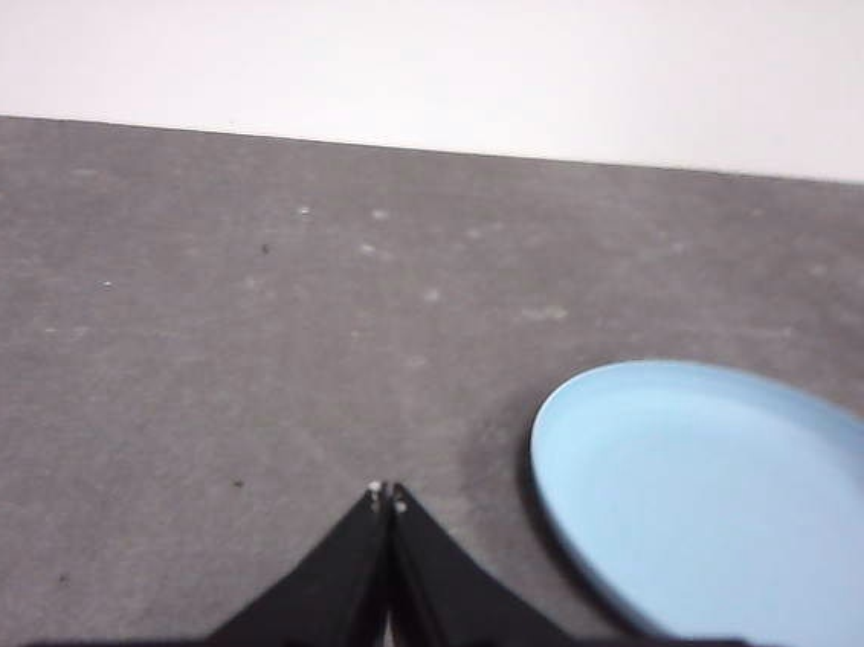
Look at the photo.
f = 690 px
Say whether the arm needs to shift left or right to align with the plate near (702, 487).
right
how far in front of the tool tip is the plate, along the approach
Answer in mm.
176 millimetres
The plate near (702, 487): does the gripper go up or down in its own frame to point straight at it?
down
